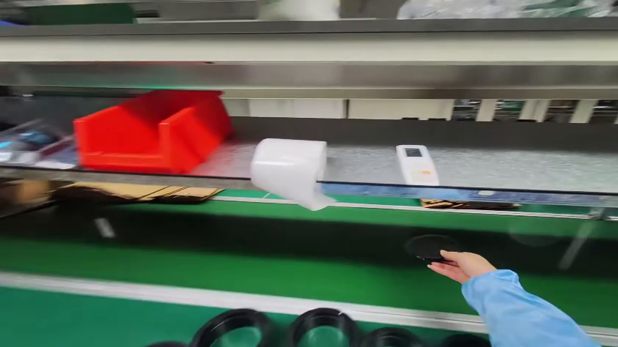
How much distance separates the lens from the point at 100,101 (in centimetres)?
77.0

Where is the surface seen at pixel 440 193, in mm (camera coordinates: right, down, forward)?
(202, 40, 332)

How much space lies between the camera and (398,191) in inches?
13.52

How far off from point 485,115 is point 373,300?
2.555 m

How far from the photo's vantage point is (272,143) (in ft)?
1.256

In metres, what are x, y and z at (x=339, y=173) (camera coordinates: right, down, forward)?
(0.055, 0.001, 0.410)

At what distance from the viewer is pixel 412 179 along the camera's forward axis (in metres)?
0.347

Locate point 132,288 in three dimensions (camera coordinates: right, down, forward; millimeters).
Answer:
(-399, 352, 579)

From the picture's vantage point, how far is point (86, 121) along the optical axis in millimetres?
460

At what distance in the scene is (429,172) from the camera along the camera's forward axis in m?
0.354

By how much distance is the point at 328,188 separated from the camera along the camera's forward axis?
361mm

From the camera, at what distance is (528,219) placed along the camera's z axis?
2.584ft

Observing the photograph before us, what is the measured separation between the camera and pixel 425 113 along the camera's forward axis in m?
2.316
